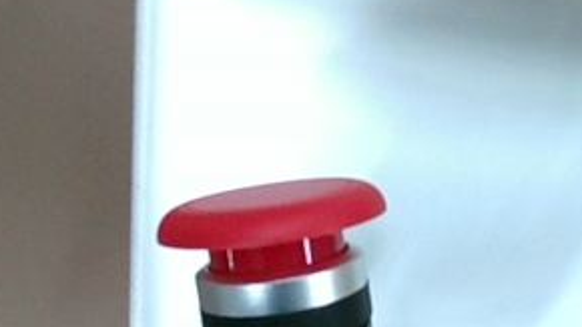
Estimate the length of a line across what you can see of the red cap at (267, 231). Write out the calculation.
True size ≈ 3.5 cm
Opposite edges: (166, 245), (367, 219)
Size in pixels = sqrt((367 - 166)^2 + (245 - 219)^2) = 203 px
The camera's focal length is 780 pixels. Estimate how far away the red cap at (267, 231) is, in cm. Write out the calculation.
Depth = focal length * true size / size in pixels = 780 * 3.5 / 203 = 13.4 cm
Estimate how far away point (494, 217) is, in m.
0.295
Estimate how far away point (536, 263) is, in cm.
29.7
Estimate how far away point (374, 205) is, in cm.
14.1
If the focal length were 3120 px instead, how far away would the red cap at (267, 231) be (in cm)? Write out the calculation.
Depth = focal length * true size / size in pixels = 3120 * 3.5 / 203 = 53.8 cm
